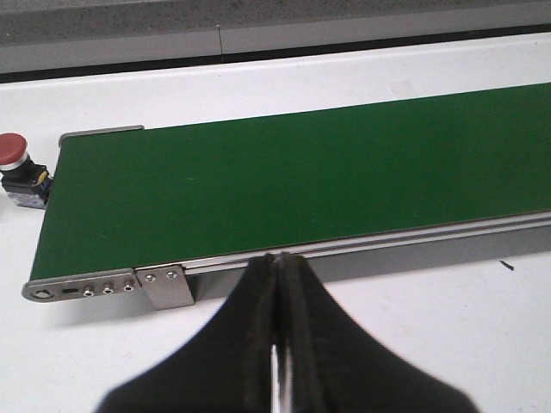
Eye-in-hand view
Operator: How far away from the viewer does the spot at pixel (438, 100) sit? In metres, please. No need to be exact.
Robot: Roughly 0.43 metres.
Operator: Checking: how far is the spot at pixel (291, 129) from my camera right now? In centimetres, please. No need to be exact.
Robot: Roughly 41 centimetres from the viewpoint.
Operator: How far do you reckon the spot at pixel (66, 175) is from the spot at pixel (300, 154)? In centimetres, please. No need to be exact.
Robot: Best guess: 21 centimetres.
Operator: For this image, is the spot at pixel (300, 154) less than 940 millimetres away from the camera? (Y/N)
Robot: Y
